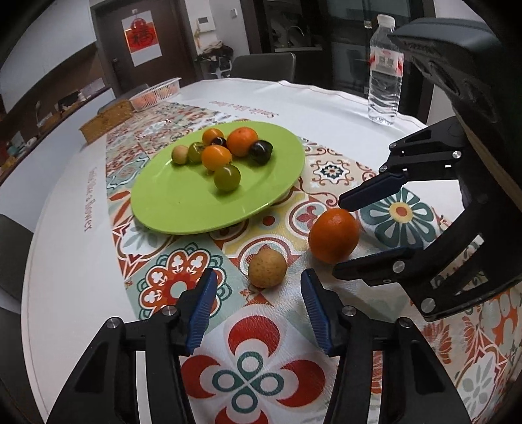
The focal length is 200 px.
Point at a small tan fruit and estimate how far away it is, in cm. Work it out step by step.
Pixel: (267, 268)
Opposite edges: (261, 289), (272, 248)
Size in the image = sqrt((272 - 261)^2 + (289 - 248)^2) = 42 px
Actual size: about 2.9 cm
Distance from the camera = focal length * actual size / size in the image = 200 * 2.9 / 42 = 13.8 cm
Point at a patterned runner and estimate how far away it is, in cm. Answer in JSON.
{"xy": [251, 369], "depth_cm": 10.5}
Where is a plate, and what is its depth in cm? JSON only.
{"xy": [183, 209], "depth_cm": 19.7}
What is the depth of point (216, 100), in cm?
49.5
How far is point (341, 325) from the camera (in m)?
0.067
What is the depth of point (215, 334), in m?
0.123
